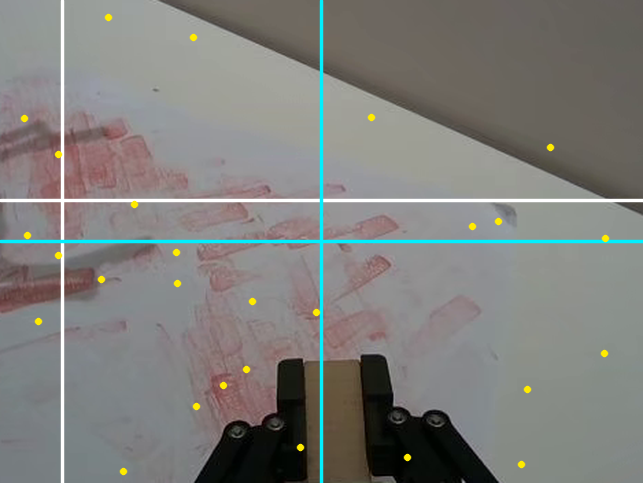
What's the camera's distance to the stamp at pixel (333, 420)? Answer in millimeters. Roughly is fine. About 152 mm
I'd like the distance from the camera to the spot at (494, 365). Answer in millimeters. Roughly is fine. About 215 mm
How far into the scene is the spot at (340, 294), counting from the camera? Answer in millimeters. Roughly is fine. About 226 mm
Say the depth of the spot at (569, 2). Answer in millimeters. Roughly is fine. About 259 mm
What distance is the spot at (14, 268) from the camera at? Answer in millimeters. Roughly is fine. About 216 mm
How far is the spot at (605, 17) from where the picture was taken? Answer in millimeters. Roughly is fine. About 255 mm
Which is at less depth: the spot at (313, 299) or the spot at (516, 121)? The spot at (313, 299)
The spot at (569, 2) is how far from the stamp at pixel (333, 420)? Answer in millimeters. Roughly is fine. About 231 mm
